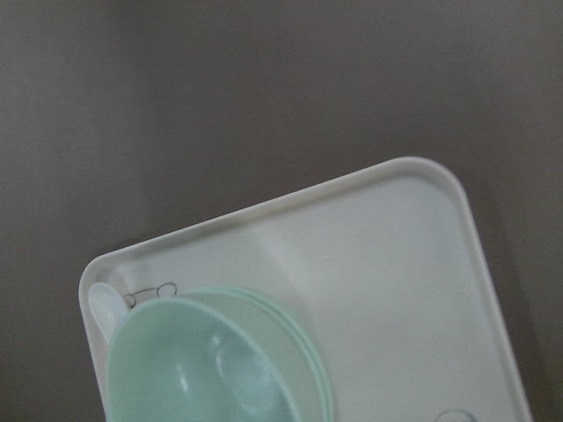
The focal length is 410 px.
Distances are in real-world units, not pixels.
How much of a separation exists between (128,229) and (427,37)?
26.0 centimetres

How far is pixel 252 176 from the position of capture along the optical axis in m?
0.29

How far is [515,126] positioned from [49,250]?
376 millimetres

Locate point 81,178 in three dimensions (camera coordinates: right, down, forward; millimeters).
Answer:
(-173, -26, 350)

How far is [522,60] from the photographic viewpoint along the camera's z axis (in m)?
0.23

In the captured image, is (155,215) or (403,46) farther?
(155,215)

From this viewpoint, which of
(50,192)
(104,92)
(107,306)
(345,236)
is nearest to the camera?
(345,236)

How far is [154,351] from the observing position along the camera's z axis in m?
0.26

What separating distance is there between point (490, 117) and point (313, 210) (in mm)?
121

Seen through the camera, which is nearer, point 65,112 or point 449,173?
point 449,173

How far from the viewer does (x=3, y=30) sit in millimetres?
381

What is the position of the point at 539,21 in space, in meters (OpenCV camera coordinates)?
(0.145, -0.107, 0.229)

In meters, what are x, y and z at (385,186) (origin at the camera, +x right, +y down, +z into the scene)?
(0.066, -0.015, 0.259)

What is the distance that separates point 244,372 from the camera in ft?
0.90

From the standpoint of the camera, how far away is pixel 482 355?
241 mm

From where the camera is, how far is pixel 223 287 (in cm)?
30.0

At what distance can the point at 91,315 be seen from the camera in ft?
1.11

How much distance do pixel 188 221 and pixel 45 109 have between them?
0.18 metres

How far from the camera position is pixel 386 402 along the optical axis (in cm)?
26.0

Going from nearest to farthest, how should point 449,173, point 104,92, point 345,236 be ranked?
point 449,173, point 345,236, point 104,92

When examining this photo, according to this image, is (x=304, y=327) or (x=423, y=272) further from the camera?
(x=304, y=327)

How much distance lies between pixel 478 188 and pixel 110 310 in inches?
10.99

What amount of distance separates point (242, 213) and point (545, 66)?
20.5 cm
